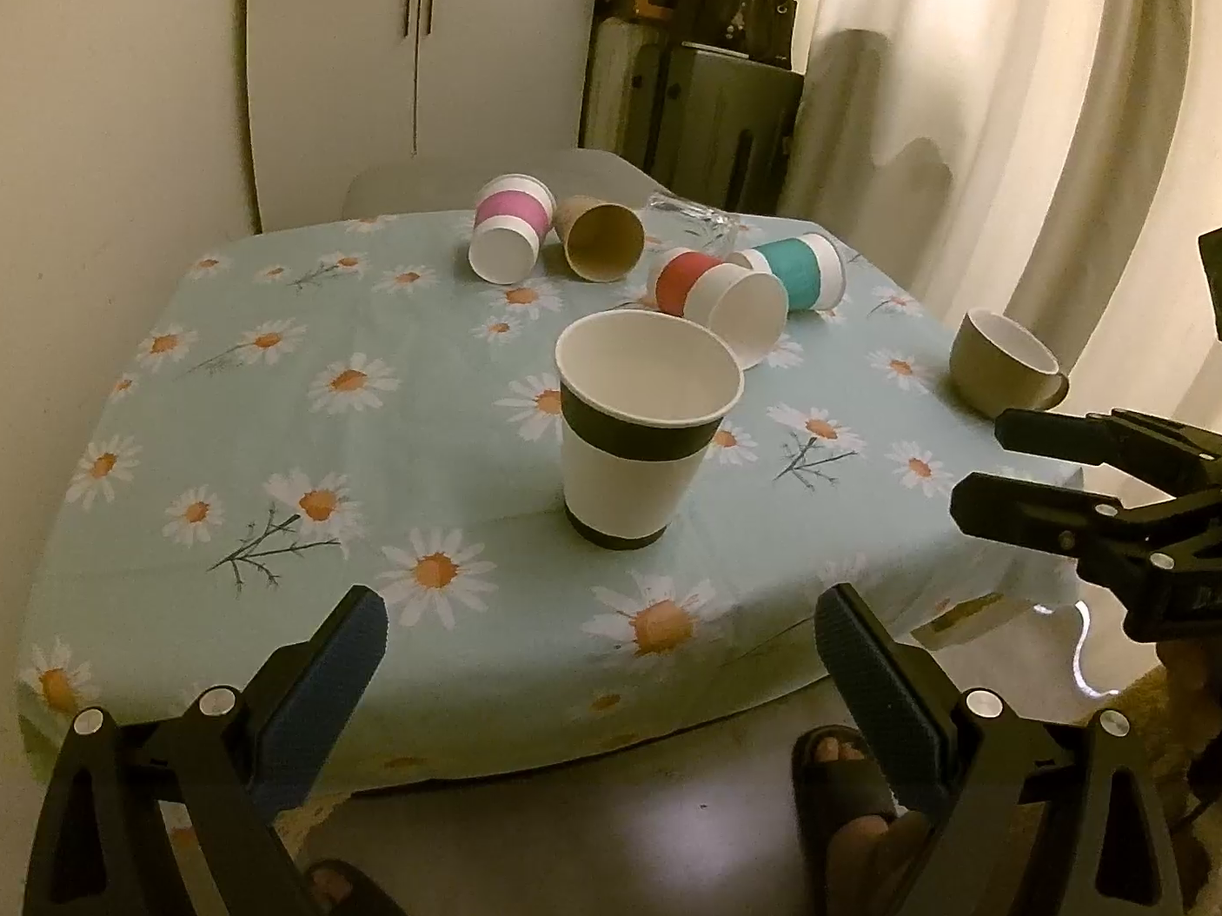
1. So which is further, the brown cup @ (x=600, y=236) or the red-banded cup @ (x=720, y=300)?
brown cup
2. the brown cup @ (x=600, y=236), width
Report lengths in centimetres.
7.0
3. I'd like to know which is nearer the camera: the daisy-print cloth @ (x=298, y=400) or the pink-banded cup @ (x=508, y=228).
daisy-print cloth
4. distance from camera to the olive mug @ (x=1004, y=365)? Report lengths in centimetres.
33.7
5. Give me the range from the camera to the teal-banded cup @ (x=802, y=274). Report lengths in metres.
0.406
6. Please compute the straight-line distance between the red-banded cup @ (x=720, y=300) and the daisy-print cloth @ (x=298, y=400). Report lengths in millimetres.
273
